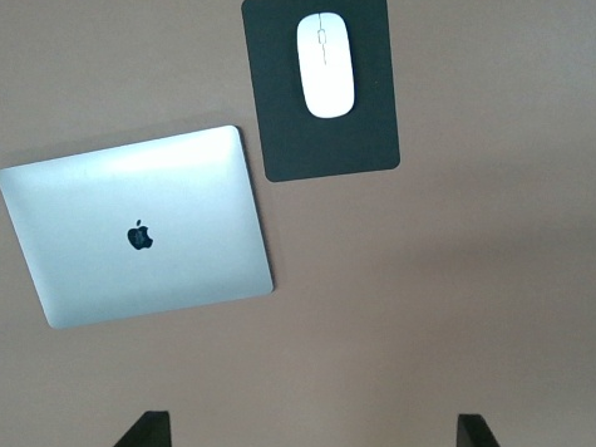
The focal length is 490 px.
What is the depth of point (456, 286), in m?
0.63
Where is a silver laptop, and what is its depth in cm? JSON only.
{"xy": [143, 227], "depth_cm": 60.4}
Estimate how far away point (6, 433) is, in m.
0.68
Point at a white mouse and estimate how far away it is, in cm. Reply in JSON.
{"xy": [324, 54], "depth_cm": 54.0}
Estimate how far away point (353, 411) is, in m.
0.67
